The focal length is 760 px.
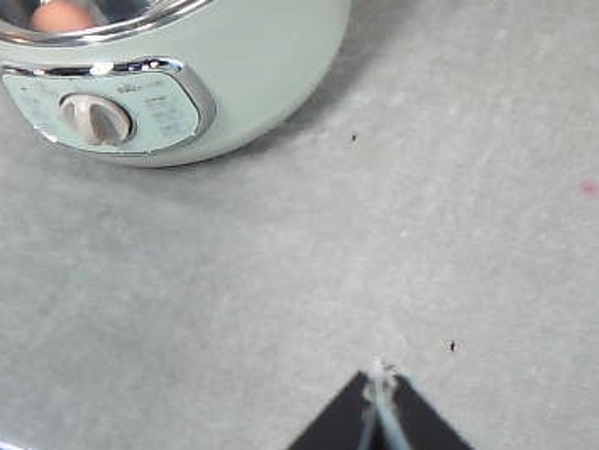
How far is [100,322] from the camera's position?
0.488 meters

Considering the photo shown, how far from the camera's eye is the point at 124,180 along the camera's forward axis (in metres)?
0.539

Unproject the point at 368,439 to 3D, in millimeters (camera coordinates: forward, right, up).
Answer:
(105, 10, -30)

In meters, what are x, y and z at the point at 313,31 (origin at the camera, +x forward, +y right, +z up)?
(0.480, 0.009, 0.121)

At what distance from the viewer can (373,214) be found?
480 mm

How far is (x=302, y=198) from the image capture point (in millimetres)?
499

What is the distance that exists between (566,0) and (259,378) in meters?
0.335

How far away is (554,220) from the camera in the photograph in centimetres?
44.7

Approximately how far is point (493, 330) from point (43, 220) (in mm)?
309

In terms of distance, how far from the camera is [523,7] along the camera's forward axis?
20.96 inches

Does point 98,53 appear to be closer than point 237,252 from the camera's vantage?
Yes

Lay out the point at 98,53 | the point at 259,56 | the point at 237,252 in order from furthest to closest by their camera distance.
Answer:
the point at 237,252 > the point at 259,56 > the point at 98,53

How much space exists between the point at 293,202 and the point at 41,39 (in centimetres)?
17.1

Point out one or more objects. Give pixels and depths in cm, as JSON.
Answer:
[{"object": "grey table", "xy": [593, 175], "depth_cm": 45.6}, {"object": "reddish-brown egg", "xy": [65, 14], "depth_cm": 52.9}, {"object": "pot", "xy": [168, 58], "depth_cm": 43.0}]

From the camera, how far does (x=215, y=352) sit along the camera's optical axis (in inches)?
18.11

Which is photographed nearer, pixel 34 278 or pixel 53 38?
pixel 53 38

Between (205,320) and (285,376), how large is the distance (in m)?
0.064

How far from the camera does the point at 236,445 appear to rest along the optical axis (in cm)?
42.9
